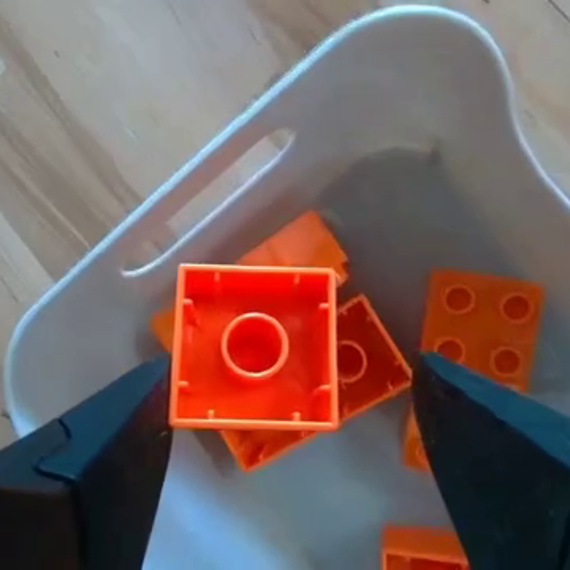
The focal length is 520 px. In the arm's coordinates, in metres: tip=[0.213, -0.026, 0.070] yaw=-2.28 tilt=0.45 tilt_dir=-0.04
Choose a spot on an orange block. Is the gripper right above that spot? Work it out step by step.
Orange block: pixel (252, 369)
Spot straight below the gripper: (301, 374)
Gap right in the picture ≈ -0.009 m
Gap up in the picture ≈ 0.001 m
Picture right, in the arm's axes = (cos(yaw), sin(yaw)) = (cos(-2.28), sin(-2.28)) = (-0.651, -0.759)
Picture up, in the arm's axes = (-sin(yaw), cos(yaw)) = (0.759, -0.651)
Move = gap right · picture right + gap up · picture up = -0.009 · (-0.651, -0.759) + 0.001 · (0.759, -0.651) = (0.007, 0.006) m
New position = tip + move = (0.213, -0.026) + (0.007, 0.006) = (0.220, -0.020) m
Distance to move = √(0.007² + 0.006²) = 0.009 m
Lined up (within 0.02 m)? 0.009 < 0.02, so yes
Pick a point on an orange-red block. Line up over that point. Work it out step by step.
Orange-red block: pixel (372, 369)
Spot straight below the gripper: (301, 374)
Gap right in the picture ≈ 0.011 m
Gap up in the picture ≈ -0.008 m
Picture right, in the arm's axes = (cos(yaw), sin(yaw)) = (cos(-2.28), sin(-2.28)) = (-0.651, -0.759)
Picture up, in the arm's axes = (-sin(yaw), cos(yaw)) = (0.759, -0.651)
Move = gap right · picture right + gap up · picture up = 0.011 · (-0.651, -0.759) + (-0.008) · (0.759, -0.651) = (-0.013, -0.003) m
New position = tip + move = (0.213, -0.026) + (-0.013, -0.003) = (0.200, -0.029) m
Distance to move = √((-0.013)² + (-0.003)²) = 0.013 m
Lined up already (within 0.02 m)? 0.013 < 0.02, so yes
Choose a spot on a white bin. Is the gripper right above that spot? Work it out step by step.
White bin: pixel (407, 160)
Spot straight below the gripper: (301, 374)
Gap right in the picture ≈ 0.021 m
Gap up in the picture ≈ 0.062 m
Picture right, in the arm's axes = (cos(yaw), sin(yaw)) = (cos(-2.28), sin(-2.28)) = (-0.651, -0.759)
Picture up, in the arm's axes = (-sin(yaw), cos(yaw)) = (0.759, -0.651)
Move = gap right · picture right + gap up · picture up = 0.021 · (-0.651, -0.759) + 0.062 · (0.759, -0.651) = (0.033, -0.056) m
New position = tip + move = (0.213, -0.026) + (0.033, -0.056) = (0.246, -0.082) m
Distance to move = √(0.033² + (-0.056)²) = 0.065 m
Lined up (within 0.02 m)? 0.065 ≥ 0.02, so no
